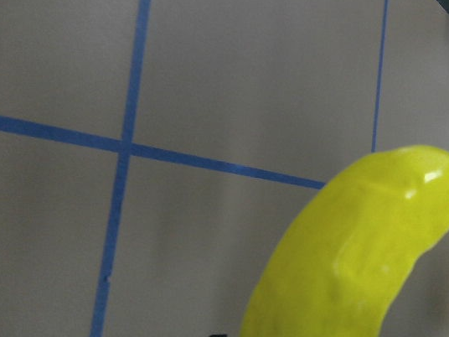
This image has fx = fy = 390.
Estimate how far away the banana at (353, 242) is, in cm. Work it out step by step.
Real size: about 4.4 cm
Endpoints: (311, 202), (400, 287)
Size in the image = sqrt((400 - 311)^2 + (287 - 202)^2) = 123 px
Depth = focal length * real size / size in the image = 390 * 4.4 / 123 = 14.0 cm
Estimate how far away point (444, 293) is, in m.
0.786
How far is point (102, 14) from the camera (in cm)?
30.4
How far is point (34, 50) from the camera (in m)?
0.271
